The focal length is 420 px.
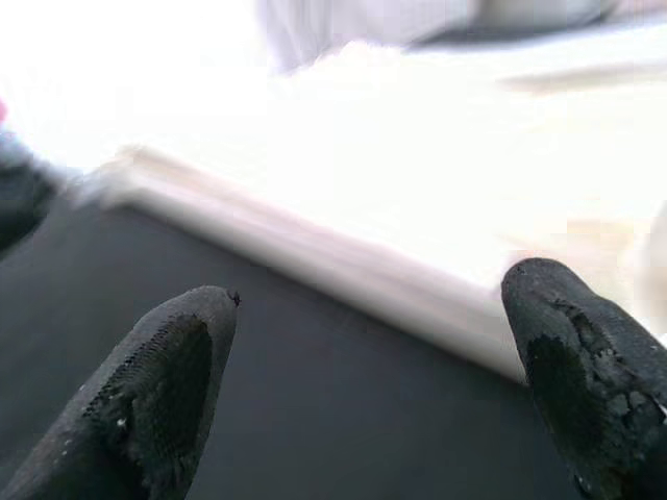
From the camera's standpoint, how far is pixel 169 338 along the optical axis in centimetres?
7.0

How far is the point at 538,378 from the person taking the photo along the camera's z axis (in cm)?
8.1

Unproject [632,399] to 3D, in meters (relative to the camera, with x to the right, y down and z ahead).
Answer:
(0.040, 0.020, 0.058)

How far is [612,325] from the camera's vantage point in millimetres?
65

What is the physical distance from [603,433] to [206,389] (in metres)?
0.065

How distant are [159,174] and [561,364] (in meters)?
0.296

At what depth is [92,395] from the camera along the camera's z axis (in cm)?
6.0

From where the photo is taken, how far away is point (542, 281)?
83 millimetres

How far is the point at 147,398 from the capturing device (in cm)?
6.2

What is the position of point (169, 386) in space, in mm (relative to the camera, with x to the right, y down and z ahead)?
(-27, 22, 66)

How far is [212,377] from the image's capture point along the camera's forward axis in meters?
0.079

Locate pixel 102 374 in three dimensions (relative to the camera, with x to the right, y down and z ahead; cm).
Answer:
(-3.6, 1.9, 6.3)

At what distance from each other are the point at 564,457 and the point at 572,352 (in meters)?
0.022

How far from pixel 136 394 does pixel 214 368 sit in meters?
0.020

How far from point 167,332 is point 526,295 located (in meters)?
0.069

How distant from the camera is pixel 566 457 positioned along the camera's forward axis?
0.075 m

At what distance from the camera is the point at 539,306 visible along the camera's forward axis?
8.0 cm
